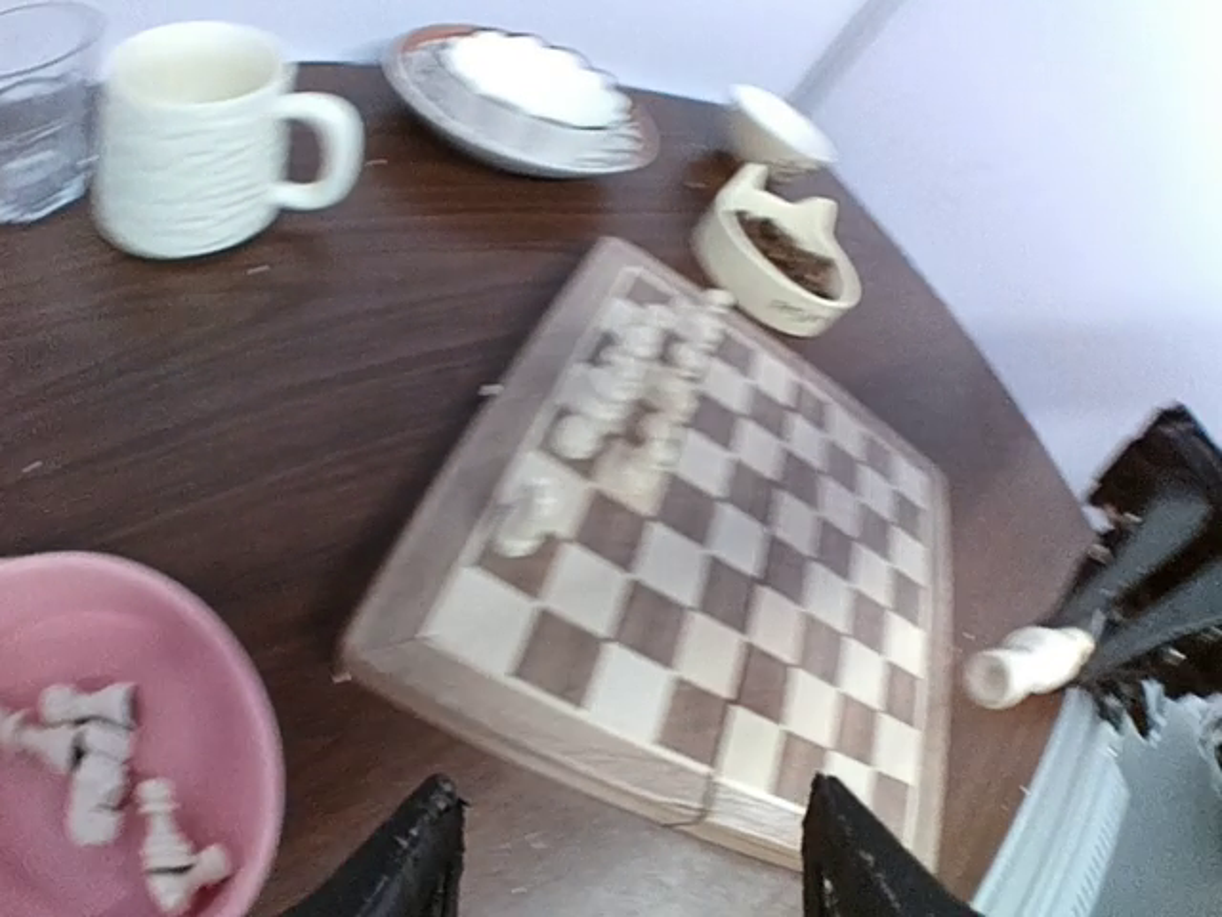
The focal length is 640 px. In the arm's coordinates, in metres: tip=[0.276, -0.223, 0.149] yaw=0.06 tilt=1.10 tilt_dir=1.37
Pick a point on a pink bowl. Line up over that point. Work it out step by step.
Pink bowl: at (90, 621)
Where the gripper would land: (454, 833)
Offset right in the image ~ -0.138 m
Offset up in the image ~ 0.039 m
Image right, in the arm's axes = (cos(yaw), sin(yaw)) = (cos(0.06), sin(0.06)) = (0.998, 0.060)
Image up, in the arm's axes = (-sin(yaw), cos(yaw)) = (-0.060, 0.998)
Move = offset right * image right + offset up * image up = -0.138 * (0.998, 0.060) + 0.039 * (-0.060, 0.998) = (-0.140, 0.031) m
New position = tip + move = (0.276, -0.223) + (-0.140, 0.031) = (0.136, -0.192) m
Length of the move = sqrt((-0.140)**2 + 0.031**2) = 0.143 m
Already lined up (within 0.02 m)? 0.143 >= 0.02, so no
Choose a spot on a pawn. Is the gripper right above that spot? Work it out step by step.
Pawn: at (121, 698)
Where the gripper would land: (454, 833)
Offset right in the image ~ -0.117 m
Offset up in the image ~ 0.017 m
Image right, in the arm's axes = (cos(yaw), sin(yaw)) = (cos(0.06), sin(0.06)) = (0.998, 0.060)
Image up, in the arm's axes = (-sin(yaw), cos(yaw)) = (-0.060, 0.998)
Move = offset right * image right + offset up * image up = -0.117 * (0.998, 0.060) + 0.017 * (-0.060, 0.998) = (-0.118, 0.010) m
New position = tip + move = (0.276, -0.223) + (-0.118, 0.010) = (0.158, -0.213) m
Length of the move = sqrt((-0.118)**2 + 0.010**2) = 0.118 m
Lined up (within 0.02 m)? 0.118 >= 0.02, so no
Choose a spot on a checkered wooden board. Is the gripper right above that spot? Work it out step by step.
Checkered wooden board: at (739, 619)
Where the gripper would land: (454, 833)
Offset right in the image ~ 0.109 m
Offset up in the image ~ 0.097 m
Image right, in the arm's axes = (cos(yaw), sin(yaw)) = (cos(0.06), sin(0.06)) = (0.998, 0.060)
Image up, in the arm's axes = (-sin(yaw), cos(yaw)) = (-0.060, 0.998)
Move = offset right * image right + offset up * image up = 0.109 * (0.998, 0.060) + 0.097 * (-0.060, 0.998) = (0.103, 0.103) m
New position = tip + move = (0.276, -0.223) + (0.103, 0.103) = (0.379, -0.120) m
Length of the move = sqrt(0.103**2 + 0.103**2) = 0.146 m
Lined up (within 0.02 m)? 0.146 >= 0.02, so no
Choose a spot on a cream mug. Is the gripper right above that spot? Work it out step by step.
Cream mug: at (197, 106)
Where the gripper would land: (454, 833)
Offset right in the image ~ -0.176 m
Offset up in the image ~ 0.221 m
Image right, in the arm's axes = (cos(yaw), sin(yaw)) = (cos(0.06), sin(0.06)) = (0.998, 0.060)
Image up, in the arm's axes = (-sin(yaw), cos(yaw)) = (-0.060, 0.998)
Move = offset right * image right + offset up * image up = -0.176 * (0.998, 0.060) + 0.221 * (-0.060, 0.998) = (-0.189, 0.210) m
New position = tip + move = (0.276, -0.223) + (-0.189, 0.210) = (0.087, -0.013) m
Length of the move = sqrt((-0.189)**2 + 0.210**2) = 0.283 m
Lined up (within 0.02 m)? 0.283 >= 0.02, so no
